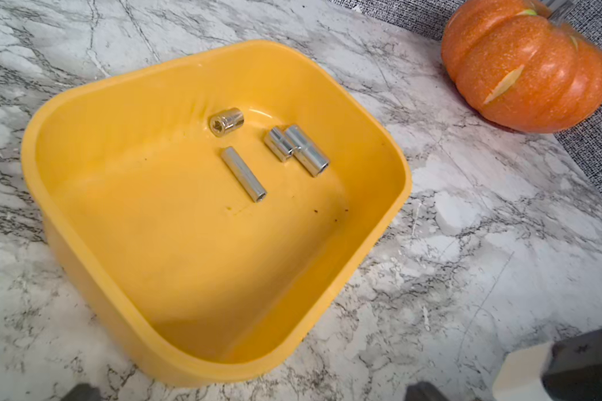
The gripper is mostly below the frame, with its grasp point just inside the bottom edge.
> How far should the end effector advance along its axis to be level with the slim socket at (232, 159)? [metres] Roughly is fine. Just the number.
0.20
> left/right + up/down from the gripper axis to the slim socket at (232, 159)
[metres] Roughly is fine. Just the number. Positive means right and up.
-0.01, -0.03
